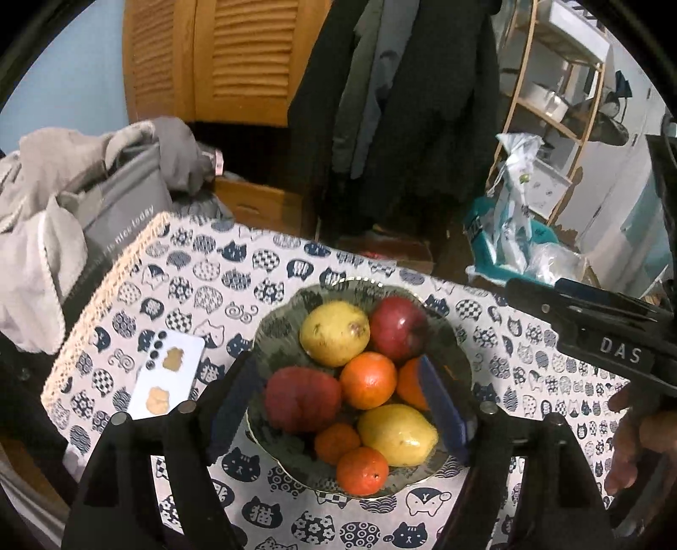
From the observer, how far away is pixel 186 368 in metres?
0.255

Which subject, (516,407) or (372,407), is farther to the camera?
(516,407)

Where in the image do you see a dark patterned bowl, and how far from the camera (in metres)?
[459,360], 0.265 metres

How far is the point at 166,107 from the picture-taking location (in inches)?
21.61

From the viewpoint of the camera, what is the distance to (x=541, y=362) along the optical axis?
32.0 cm

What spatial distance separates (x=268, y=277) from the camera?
354 millimetres

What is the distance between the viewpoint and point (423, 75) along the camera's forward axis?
334 millimetres

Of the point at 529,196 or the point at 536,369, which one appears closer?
the point at 536,369

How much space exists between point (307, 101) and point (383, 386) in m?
0.536

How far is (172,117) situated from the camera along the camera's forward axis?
0.518 meters

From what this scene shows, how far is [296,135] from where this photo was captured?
0.501 meters

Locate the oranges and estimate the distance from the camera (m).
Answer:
[367,380], 0.236 m

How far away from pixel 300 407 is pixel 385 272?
231 mm

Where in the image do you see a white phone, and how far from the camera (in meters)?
[167,375], 0.242 meters

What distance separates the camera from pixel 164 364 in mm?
249

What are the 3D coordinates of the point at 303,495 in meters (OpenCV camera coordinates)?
(-0.033, 0.209, 0.195)

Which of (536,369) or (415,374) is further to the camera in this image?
(536,369)

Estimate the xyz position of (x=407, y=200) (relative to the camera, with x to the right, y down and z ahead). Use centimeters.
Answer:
(18.8, -22.7, 64.9)

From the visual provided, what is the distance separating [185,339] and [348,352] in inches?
7.90

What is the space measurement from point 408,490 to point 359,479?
0.097m
